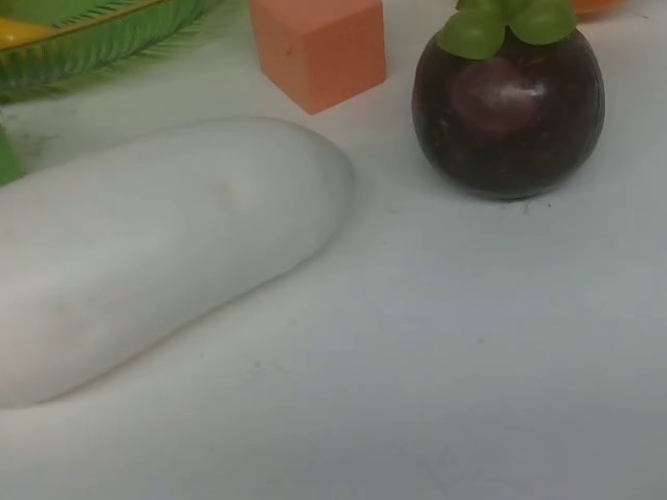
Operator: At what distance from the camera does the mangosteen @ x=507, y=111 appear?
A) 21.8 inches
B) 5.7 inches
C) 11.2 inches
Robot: C
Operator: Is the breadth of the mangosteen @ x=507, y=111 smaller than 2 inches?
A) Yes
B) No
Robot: B
